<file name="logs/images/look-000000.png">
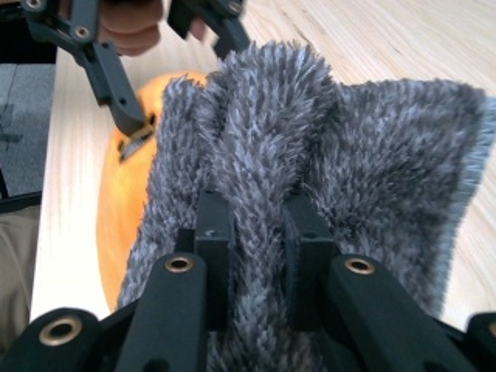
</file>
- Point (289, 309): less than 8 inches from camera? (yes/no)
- Yes
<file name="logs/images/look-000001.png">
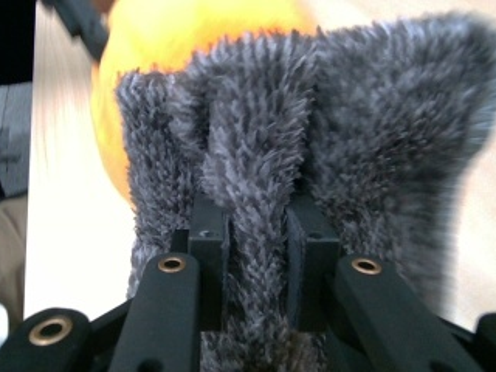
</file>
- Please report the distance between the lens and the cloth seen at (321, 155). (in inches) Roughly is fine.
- Around 4 inches
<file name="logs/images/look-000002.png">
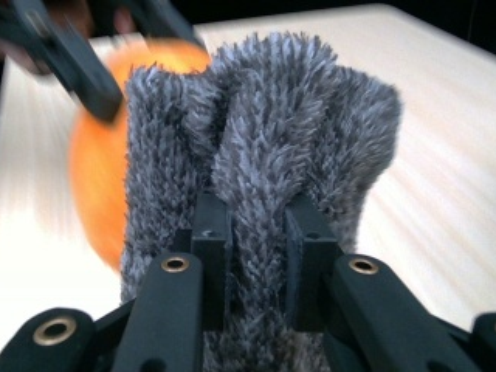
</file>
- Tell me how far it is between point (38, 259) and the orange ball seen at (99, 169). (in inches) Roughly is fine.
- Around 5 inches
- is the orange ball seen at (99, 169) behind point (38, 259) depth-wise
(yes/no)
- No
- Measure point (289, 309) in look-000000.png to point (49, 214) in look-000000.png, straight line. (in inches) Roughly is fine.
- Around 8 inches
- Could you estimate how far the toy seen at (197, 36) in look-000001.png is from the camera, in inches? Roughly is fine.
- Around 5 inches
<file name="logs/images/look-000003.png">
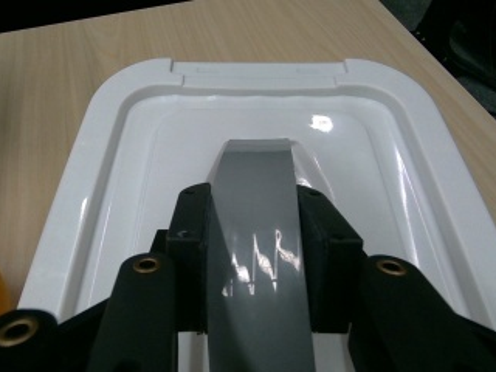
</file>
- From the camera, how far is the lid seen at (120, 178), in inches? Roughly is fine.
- Around 5 inches
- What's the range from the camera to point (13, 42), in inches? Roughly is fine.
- Around 15 inches
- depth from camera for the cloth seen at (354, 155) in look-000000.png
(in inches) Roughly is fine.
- Around 4 inches
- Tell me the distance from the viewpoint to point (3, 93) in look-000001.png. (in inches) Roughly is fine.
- Around 57 inches
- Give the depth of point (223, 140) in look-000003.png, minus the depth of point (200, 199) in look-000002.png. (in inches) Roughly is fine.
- 3 inches
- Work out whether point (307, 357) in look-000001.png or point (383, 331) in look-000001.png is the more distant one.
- Point (307, 357) in look-000001.png
